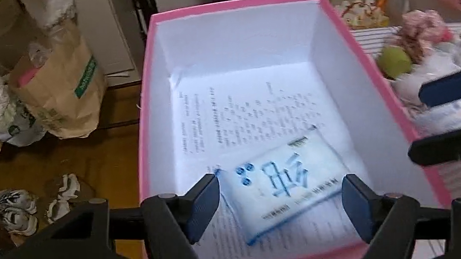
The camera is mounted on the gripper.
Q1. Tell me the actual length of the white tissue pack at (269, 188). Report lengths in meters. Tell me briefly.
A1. Estimated 0.116 meters.

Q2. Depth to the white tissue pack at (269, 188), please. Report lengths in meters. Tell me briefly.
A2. It's 0.285 meters away.

